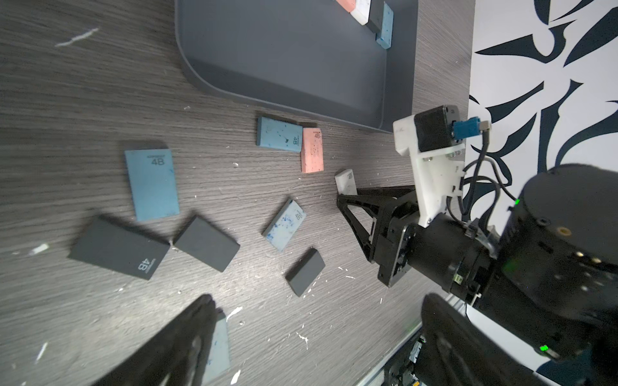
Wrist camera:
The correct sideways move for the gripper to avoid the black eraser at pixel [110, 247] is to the right.
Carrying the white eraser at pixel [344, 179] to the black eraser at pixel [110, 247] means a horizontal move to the left in the frame.
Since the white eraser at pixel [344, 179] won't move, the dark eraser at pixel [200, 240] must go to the right in the image to meet it.
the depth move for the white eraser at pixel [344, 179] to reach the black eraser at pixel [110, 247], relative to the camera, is closer
